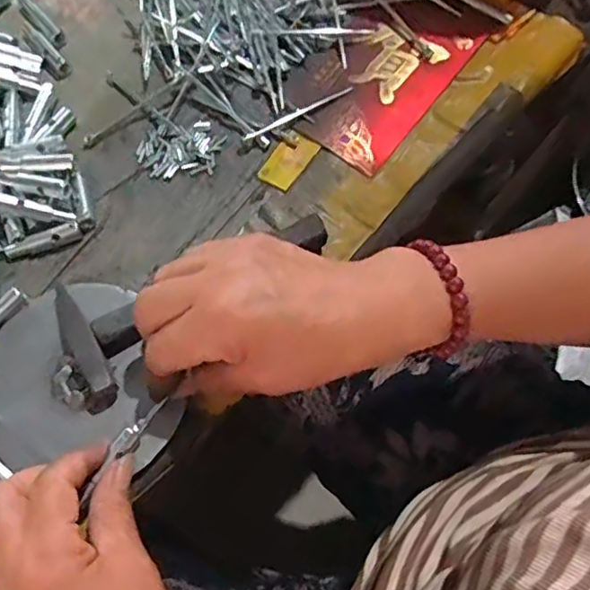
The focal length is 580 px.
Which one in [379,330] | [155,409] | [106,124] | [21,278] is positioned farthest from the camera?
[106,124]

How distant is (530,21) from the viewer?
1.556ft

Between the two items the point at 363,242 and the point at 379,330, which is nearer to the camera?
the point at 379,330

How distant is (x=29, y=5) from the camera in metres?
0.457

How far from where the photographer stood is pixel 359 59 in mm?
454

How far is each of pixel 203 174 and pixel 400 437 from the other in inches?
9.59

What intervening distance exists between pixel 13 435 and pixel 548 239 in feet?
1.070

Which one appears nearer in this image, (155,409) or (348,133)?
(155,409)

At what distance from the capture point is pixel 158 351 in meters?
0.286

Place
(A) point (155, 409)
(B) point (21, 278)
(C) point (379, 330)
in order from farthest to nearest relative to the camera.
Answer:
(B) point (21, 278)
(A) point (155, 409)
(C) point (379, 330)

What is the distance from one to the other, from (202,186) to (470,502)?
0.282 metres

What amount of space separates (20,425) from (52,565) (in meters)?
0.113

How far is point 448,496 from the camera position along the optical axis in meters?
0.409

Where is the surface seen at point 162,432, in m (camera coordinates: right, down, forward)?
(-0.077, 0.080, 0.329)

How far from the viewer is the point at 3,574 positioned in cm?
26.1

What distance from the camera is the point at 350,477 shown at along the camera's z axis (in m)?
0.486

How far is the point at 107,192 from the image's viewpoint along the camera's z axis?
15.79 inches

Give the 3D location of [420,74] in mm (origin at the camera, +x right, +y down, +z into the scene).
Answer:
(89, -156, 448)

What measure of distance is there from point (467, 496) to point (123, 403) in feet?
0.794

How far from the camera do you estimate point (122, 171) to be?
1.345 feet

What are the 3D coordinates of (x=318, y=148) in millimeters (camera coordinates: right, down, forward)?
(15, -100, 421)

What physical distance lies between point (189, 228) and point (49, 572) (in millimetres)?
228

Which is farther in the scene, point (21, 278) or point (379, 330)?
point (21, 278)
